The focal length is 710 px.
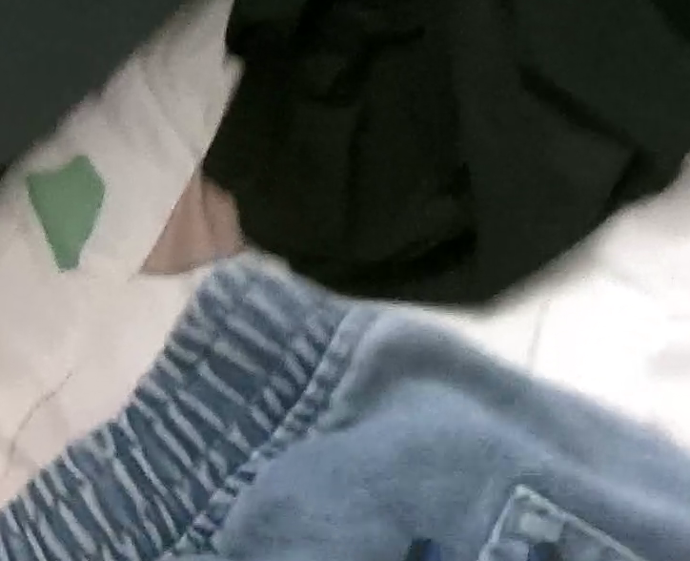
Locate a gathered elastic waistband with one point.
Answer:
(132, 473)

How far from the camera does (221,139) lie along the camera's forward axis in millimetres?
317

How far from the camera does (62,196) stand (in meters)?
0.312

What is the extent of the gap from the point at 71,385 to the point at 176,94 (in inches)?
5.68

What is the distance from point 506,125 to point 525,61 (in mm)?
32

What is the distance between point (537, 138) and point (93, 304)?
195 millimetres

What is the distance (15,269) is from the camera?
0.296 metres

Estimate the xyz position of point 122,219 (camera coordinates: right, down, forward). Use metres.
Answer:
(-0.102, -0.029, 0.309)

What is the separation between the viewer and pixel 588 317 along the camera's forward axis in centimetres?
25.9

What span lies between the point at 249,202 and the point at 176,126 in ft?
0.193

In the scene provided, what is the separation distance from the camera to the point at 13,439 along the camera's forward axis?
0.827ft

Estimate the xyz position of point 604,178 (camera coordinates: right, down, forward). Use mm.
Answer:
(101, -42, 263)

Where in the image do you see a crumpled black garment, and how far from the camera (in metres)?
(484, 101), 0.269 metres

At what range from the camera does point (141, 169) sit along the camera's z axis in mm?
318

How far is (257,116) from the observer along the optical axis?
31.2 centimetres

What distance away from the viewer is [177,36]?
1.088 ft
